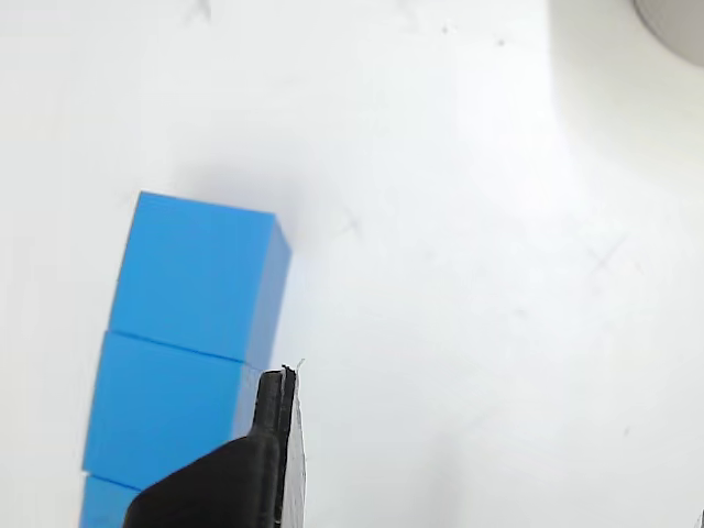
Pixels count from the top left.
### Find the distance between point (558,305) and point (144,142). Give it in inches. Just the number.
7.2

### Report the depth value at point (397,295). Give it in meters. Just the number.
0.292

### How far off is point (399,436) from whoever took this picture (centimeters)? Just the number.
28.0

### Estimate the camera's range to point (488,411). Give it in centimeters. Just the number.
28.3

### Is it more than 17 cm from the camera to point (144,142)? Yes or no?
yes

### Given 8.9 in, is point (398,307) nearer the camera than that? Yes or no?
no

